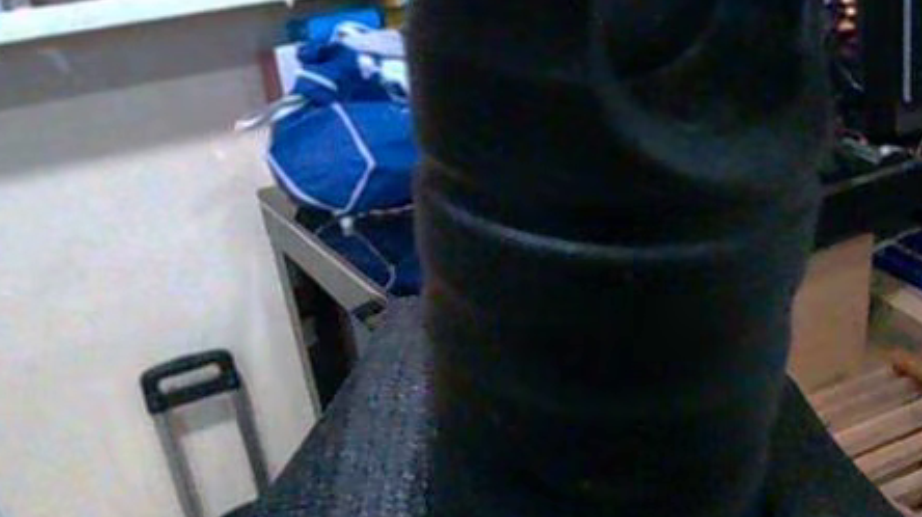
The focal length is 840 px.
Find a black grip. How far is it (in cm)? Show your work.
Location: (225, 381)
Opposite edges: (144, 393), (235, 365)
Size in the image = sqrt((235 - 144)^2 + (393 - 365)^2) = 95 px
Physical size ≈ 15.0 cm
Depth = focal length * physical size / size in the image = 840 * 15.0 / 95 = 132.6 cm
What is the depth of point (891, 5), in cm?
97.2
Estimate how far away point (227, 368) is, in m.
1.429
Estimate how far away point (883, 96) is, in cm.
100.8
